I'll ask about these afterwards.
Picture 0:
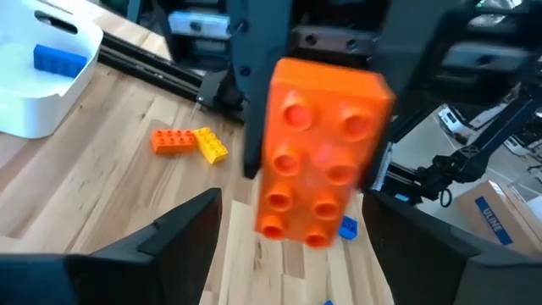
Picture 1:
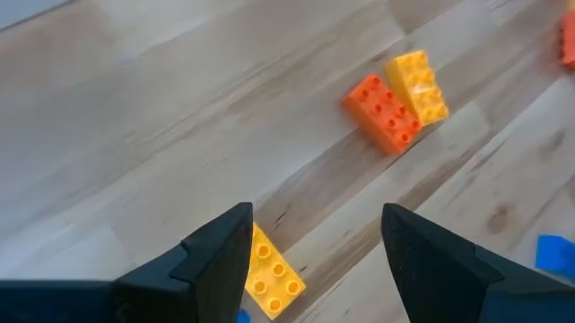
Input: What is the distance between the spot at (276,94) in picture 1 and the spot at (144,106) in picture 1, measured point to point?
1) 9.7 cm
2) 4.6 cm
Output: 1) 9.7 cm
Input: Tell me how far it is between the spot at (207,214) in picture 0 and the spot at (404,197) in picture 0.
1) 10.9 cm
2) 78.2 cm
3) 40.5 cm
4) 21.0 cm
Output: 2) 78.2 cm
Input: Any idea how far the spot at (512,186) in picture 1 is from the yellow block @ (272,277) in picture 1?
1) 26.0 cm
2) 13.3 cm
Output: 1) 26.0 cm
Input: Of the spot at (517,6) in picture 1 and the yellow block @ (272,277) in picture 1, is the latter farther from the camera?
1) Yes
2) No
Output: 2) No
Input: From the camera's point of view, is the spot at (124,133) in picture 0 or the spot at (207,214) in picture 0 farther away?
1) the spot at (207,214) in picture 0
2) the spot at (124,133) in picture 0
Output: 2) the spot at (124,133) in picture 0
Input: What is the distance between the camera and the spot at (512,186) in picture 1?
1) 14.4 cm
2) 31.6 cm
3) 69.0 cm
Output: 2) 31.6 cm
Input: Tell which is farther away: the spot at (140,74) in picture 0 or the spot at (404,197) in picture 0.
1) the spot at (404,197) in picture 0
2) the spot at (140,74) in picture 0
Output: 1) the spot at (404,197) in picture 0
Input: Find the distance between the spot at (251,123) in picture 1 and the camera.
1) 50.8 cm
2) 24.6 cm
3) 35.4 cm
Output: 2) 24.6 cm
